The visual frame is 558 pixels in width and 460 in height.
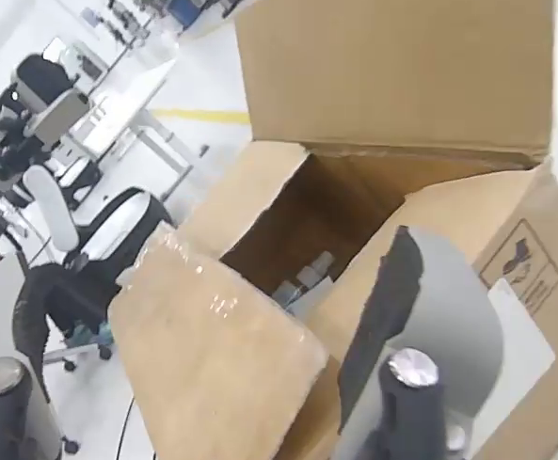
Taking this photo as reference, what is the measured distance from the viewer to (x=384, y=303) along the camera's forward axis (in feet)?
0.333

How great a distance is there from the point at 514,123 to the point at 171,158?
9.463 feet

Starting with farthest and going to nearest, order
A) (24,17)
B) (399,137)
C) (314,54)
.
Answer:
(24,17) > (314,54) > (399,137)

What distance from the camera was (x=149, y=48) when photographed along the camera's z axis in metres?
6.582

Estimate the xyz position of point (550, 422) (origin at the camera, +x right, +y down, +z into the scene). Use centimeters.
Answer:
(15.1, 10.8, 26.4)

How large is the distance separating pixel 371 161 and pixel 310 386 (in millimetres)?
185

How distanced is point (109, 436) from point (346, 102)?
5.904ft

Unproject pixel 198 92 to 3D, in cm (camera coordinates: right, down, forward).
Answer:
(-75.4, -124.5, 407.7)

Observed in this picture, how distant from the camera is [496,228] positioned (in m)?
0.208

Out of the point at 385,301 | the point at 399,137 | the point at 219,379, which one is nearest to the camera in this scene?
the point at 385,301

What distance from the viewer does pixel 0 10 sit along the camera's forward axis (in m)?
6.551

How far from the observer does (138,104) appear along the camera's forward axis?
2.115m

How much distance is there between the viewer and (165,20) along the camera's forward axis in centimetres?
655.4

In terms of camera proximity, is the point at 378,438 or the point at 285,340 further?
the point at 285,340

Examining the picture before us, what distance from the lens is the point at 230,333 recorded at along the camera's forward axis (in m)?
0.253

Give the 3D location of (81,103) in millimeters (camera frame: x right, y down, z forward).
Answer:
(-153, -98, 332)

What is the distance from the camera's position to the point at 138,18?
21.500ft

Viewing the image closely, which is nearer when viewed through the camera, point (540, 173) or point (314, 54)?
point (540, 173)

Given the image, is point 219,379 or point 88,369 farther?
point 88,369

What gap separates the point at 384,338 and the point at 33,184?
96.62 inches

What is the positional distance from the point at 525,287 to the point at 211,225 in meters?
0.258

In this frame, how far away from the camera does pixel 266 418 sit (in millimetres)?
204

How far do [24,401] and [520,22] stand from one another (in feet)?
0.809
